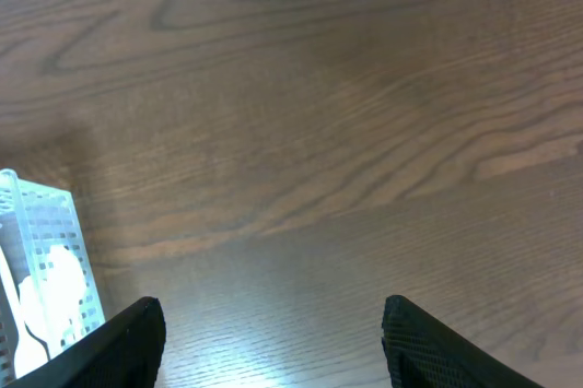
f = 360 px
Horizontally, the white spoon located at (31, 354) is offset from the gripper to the left.
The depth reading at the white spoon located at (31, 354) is 37.1 cm.
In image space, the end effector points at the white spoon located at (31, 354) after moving down.
